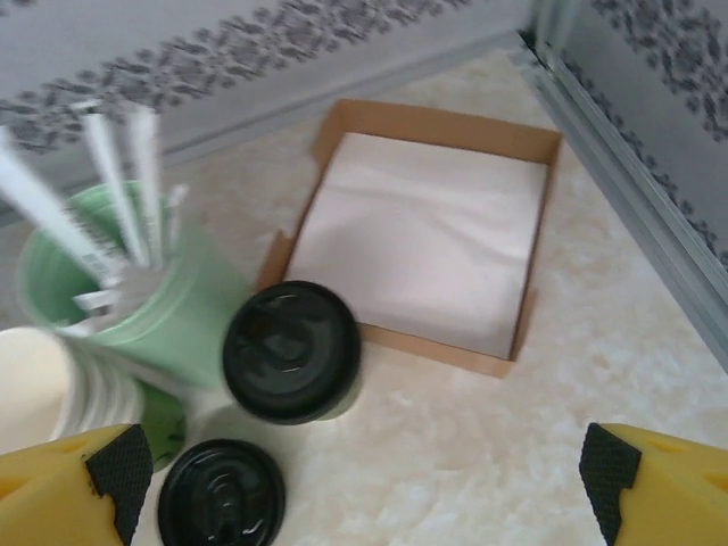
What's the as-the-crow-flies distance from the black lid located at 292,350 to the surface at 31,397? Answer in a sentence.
Measured in 3D, the distance from the black lid located at 292,350 to the surface at 31,397 is 180 millimetres.
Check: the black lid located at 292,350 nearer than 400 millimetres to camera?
yes
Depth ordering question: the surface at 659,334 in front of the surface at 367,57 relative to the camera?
yes
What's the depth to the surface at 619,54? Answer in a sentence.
The surface at 619,54 has a depth from the camera of 444 millimetres.
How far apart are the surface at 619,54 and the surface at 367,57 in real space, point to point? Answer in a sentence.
The distance of the surface at 619,54 from the surface at 367,57 is about 261 millimetres.
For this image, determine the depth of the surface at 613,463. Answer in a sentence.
From the viewpoint of this photo, the surface at 613,463 is 83 millimetres away.
